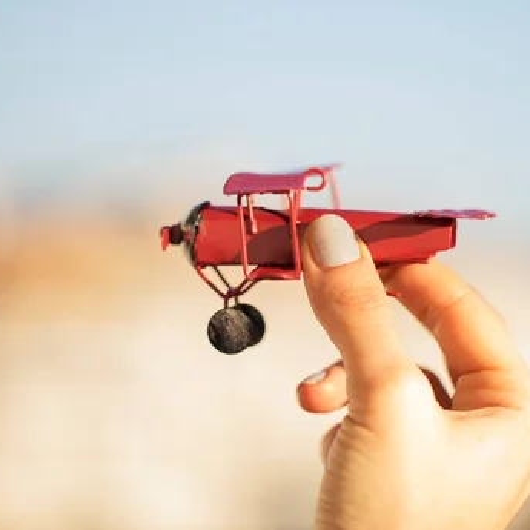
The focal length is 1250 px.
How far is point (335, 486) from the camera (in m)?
0.372
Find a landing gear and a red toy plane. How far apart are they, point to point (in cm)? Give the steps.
Landing gear: at (235, 329), depth ≈ 39.2 cm
Red toy plane: at (283, 235), depth ≈ 39.2 cm
Offset across the image ≈ 3.3 cm
Depth offset = 39.2 − 39.2 = 0.0 cm
Straight-line distance = √(offset across the image² + depth offset²) = √(3.3² + 0.0²) = 3.3 cm
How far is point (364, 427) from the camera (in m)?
0.368
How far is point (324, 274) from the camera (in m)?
0.373
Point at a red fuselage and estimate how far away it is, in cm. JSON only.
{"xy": [275, 234], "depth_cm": 39.2}
